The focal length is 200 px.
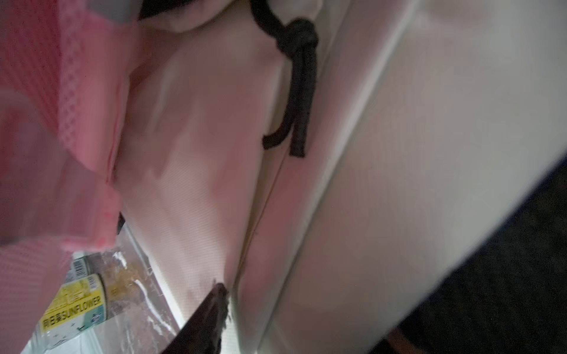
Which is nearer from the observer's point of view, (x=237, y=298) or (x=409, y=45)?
(x=409, y=45)

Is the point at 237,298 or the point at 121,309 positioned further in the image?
the point at 121,309

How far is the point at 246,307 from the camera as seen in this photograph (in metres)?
0.091

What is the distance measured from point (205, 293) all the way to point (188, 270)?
0.059 feet

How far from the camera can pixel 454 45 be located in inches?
1.99

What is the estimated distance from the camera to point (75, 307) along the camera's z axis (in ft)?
1.031

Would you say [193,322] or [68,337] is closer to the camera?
[193,322]

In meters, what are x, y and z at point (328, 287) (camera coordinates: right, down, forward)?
(0.020, 0.040, 0.078)

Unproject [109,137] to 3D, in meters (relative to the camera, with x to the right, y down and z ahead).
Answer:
(-0.091, -0.020, 0.108)

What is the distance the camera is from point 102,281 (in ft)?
1.153

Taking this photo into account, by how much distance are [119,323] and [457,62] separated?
0.459 meters

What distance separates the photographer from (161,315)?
0.706 feet

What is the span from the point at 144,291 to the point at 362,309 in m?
0.264

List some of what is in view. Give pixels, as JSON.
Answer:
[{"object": "knotted black cord", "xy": [299, 76]}, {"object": "white cloth bag", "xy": [214, 184]}]

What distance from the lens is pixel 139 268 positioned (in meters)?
0.242

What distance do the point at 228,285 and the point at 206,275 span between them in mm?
17

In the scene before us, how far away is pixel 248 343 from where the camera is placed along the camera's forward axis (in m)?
0.090

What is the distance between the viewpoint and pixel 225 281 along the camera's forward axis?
0.099 metres
